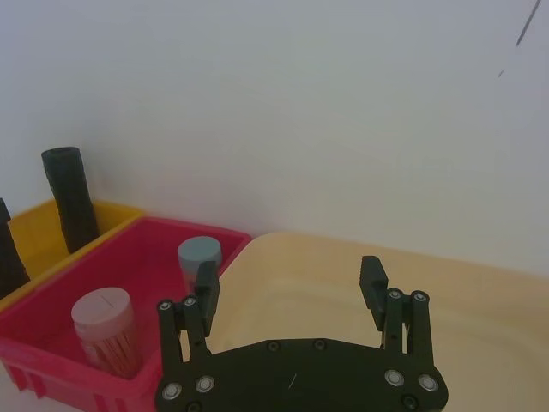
Q1. Looking at this photo, would you say the point at x=517, y=87 is nearer to the camera than the point at x=229, y=318?
A1. Yes.

Q2. Estimate how far from the lens the point at x=219, y=184 is. In mm, please.
A2. 456 millimetres.

Q3. The point at x=440, y=18 — depth? In mm, please.
A3. 295 millimetres.

Q4. Can you measure the point at x=229, y=318 to the point at x=51, y=358? In mm, please.
A4. 170 millimetres.

Q5. Find out if the point at x=513, y=192 is farther than 650 millimetres from the camera
A5. No.

Q6. Can you tell me which is farther away, the point at x=51, y=358 or the point at x=151, y=191?
A6. The point at x=151, y=191.

